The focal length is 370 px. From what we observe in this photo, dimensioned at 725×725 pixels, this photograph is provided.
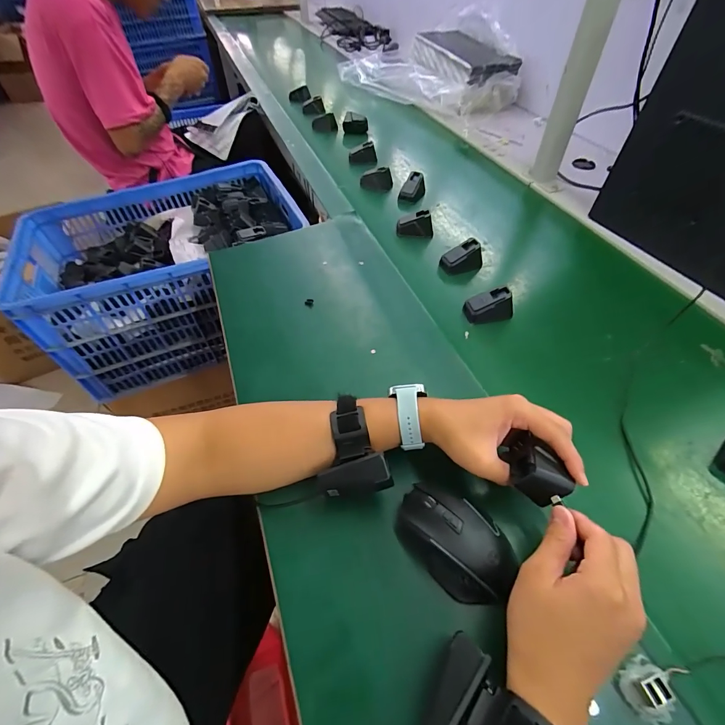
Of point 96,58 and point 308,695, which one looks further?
point 96,58

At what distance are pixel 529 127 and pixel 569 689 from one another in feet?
3.914

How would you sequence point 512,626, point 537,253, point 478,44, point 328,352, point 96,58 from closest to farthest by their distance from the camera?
point 512,626 → point 328,352 → point 537,253 → point 96,58 → point 478,44

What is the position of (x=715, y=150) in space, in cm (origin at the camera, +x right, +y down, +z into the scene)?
(49.5, -29.7, 51.2)

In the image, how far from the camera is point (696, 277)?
1.876 ft

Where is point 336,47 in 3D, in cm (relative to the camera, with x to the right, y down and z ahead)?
(-11.8, -142.5, 165.1)

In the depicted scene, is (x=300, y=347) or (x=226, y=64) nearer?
(x=300, y=347)

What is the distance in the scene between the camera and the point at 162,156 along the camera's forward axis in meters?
1.109

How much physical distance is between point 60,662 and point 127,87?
1.126 metres

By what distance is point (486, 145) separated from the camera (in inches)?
37.45

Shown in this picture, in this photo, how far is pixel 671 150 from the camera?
555 mm

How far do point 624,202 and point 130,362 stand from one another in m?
1.031

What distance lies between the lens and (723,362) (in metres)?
0.496

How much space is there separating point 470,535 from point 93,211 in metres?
1.099

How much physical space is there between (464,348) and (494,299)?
0.088 meters

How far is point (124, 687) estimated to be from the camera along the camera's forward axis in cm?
28.1

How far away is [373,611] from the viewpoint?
32.9 cm

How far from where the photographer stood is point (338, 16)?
1.809 metres

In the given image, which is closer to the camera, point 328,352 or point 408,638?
point 408,638

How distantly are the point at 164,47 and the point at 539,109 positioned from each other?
87.19 inches

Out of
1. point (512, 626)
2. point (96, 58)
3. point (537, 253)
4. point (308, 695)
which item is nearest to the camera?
point (512, 626)

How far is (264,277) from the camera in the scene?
61.3 centimetres

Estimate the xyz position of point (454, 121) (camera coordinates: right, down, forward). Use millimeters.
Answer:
(256, -674, 1024)
